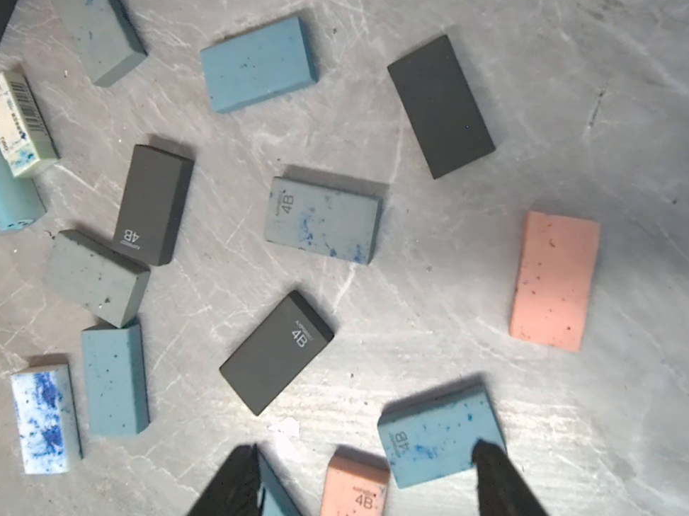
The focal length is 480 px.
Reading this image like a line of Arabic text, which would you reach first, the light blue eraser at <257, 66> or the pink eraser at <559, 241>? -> the pink eraser
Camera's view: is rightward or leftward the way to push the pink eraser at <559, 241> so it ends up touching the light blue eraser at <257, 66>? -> leftward
